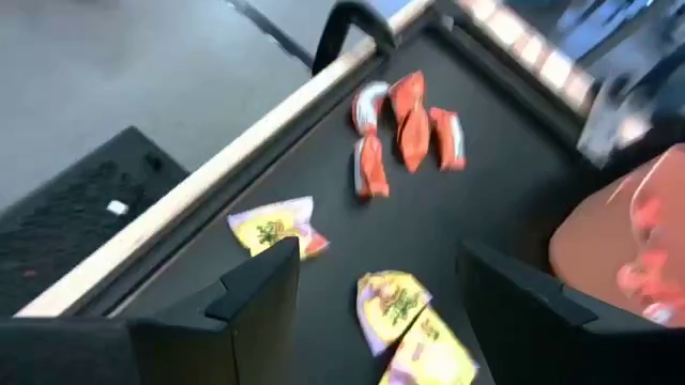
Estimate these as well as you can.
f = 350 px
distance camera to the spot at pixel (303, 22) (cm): 158.0
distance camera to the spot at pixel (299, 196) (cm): 35.4
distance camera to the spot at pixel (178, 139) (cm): 119.0
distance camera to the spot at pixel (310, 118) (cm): 37.7
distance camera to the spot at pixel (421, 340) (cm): 31.9
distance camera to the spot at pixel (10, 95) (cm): 108.2
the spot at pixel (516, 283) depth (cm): 7.4
